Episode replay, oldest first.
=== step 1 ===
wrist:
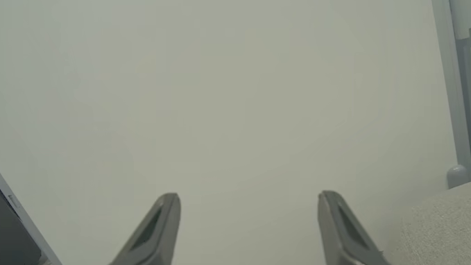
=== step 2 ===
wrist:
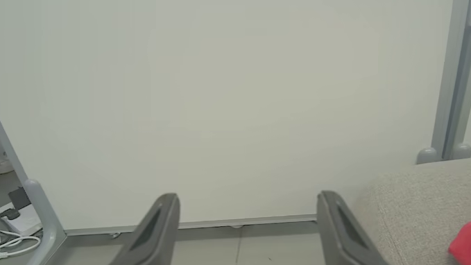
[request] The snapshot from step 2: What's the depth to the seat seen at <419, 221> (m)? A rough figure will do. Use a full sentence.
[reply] The estimated depth of the seat seen at <419, 221> from the camera is 0.37 metres.
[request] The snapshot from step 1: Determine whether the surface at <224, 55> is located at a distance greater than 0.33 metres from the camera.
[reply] yes
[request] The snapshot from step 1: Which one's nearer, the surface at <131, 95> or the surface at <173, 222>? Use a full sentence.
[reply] Of the surface at <131, 95> and the surface at <173, 222>, the lower depth value goes to the surface at <173, 222>.
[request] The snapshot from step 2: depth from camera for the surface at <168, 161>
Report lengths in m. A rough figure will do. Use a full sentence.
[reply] Measured from the camera, the surface at <168, 161> is 0.78 metres away.
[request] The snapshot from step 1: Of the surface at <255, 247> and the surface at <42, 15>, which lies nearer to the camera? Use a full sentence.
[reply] Of the surface at <255, 247> and the surface at <42, 15>, the shallower in depth is the surface at <42, 15>.
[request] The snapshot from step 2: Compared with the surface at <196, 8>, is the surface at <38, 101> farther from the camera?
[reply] yes
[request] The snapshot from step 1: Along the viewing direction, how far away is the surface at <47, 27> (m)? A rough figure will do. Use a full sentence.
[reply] The camera is separated from the surface at <47, 27> by 0.64 metres.
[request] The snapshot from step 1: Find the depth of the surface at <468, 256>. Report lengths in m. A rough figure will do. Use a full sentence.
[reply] From where the picture was taken, the surface at <468, 256> is about 0.33 metres away.
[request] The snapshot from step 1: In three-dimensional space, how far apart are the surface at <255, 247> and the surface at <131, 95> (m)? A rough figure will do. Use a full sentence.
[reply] The straight-line distance between the surface at <255, 247> and the surface at <131, 95> is 0.43 metres.
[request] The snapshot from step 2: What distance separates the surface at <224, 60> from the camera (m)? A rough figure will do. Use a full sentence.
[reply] Judging by eye, the surface at <224, 60> is 0.67 metres from the camera.
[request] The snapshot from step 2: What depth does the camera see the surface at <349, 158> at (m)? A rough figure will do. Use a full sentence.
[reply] The distance from the camera to the surface at <349, 158> is 0.75 metres.
